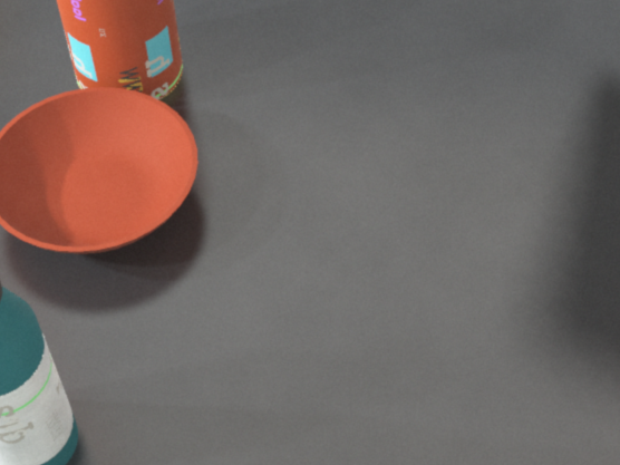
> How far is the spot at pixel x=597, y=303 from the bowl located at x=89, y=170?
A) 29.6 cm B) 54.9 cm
A) 29.6 cm
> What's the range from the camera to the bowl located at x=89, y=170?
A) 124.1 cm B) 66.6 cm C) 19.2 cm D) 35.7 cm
B) 66.6 cm
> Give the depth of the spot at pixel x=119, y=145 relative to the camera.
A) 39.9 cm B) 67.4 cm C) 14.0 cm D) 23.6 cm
B) 67.4 cm
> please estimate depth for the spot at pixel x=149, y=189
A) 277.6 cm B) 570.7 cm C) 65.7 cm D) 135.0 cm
C) 65.7 cm
